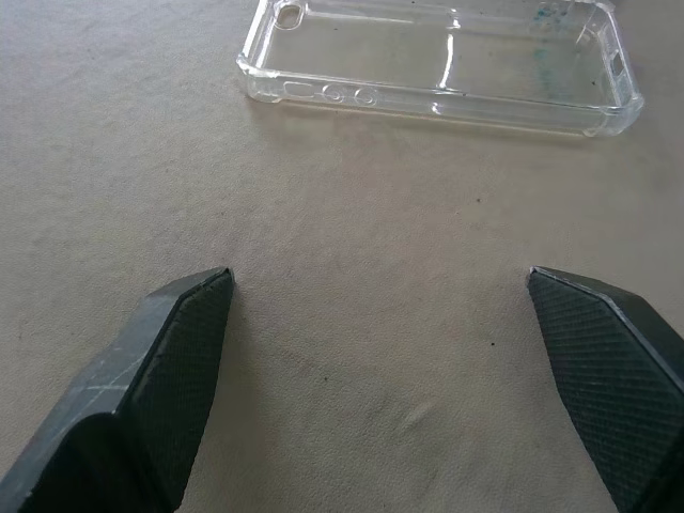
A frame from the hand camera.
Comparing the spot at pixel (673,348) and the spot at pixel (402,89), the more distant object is the spot at pixel (402,89).
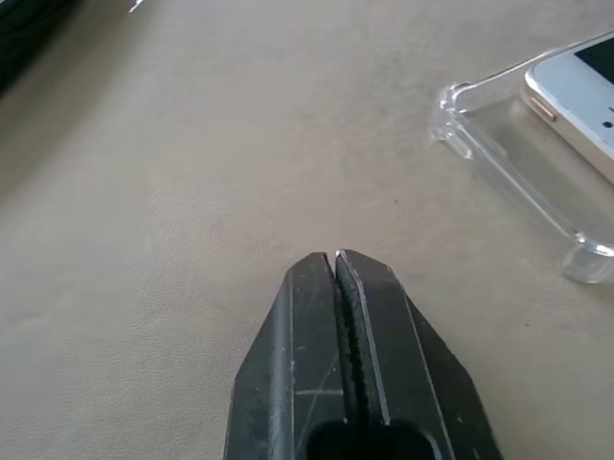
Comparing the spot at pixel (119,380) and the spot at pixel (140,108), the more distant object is the spot at pixel (140,108).
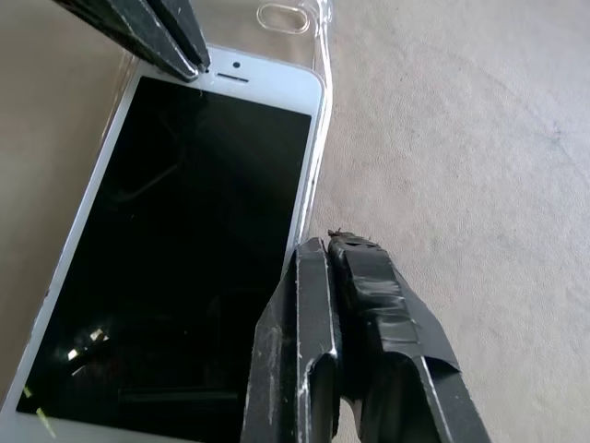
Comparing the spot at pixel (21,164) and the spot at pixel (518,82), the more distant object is the spot at pixel (518,82).
